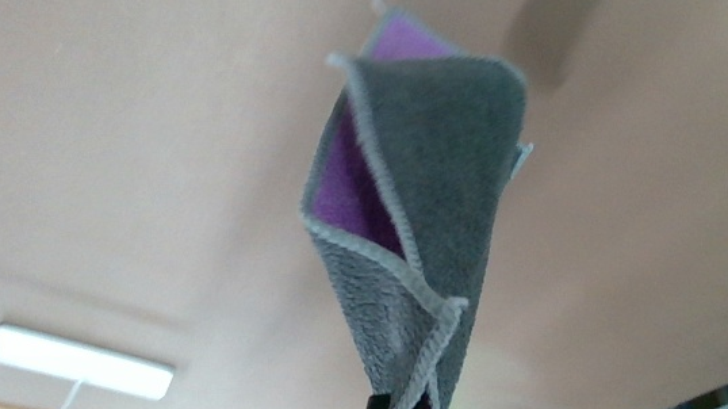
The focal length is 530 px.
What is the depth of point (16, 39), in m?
0.403
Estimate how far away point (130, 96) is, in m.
0.438
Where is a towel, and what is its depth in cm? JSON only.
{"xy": [420, 152], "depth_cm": 17.7}
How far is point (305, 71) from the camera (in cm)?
41.4
